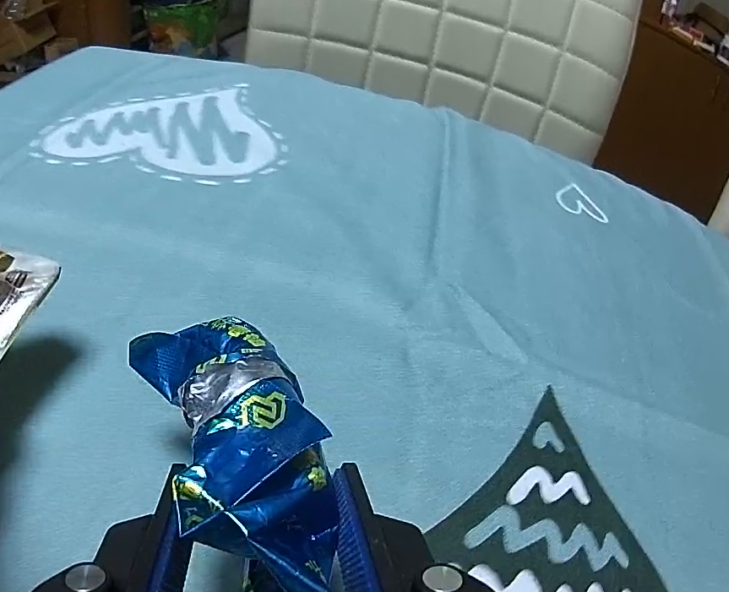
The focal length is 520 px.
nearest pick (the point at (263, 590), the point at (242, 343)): point at (263, 590)
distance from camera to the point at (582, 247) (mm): 310
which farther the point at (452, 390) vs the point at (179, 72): point at (179, 72)
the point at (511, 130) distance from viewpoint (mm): 521
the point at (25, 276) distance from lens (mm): 144
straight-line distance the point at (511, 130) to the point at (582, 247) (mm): 256
